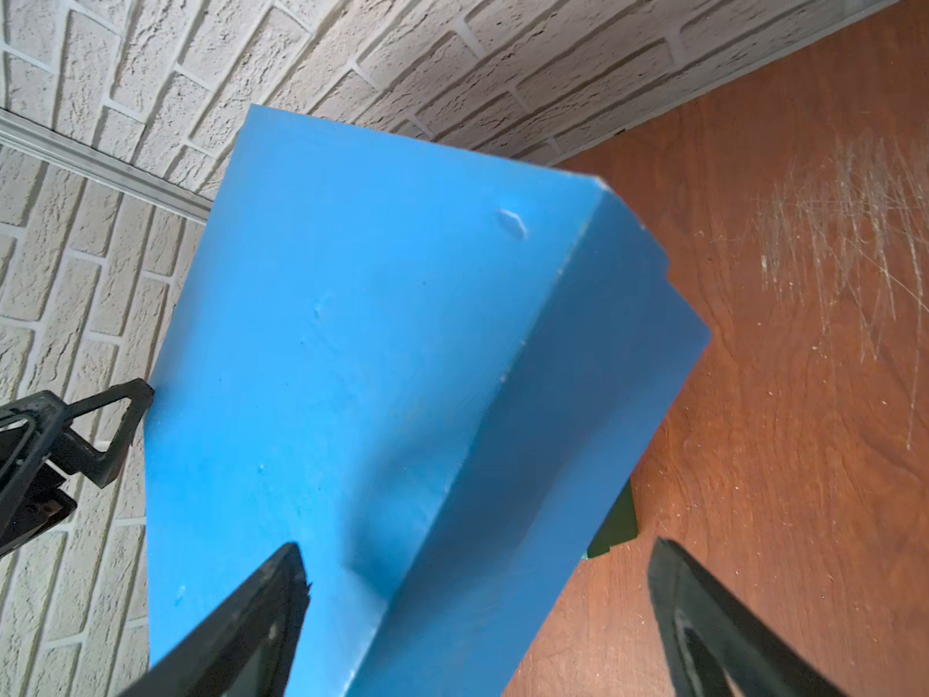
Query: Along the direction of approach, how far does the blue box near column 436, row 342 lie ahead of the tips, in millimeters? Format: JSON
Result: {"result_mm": 27}
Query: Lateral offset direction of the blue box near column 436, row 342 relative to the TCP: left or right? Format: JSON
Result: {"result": "left"}
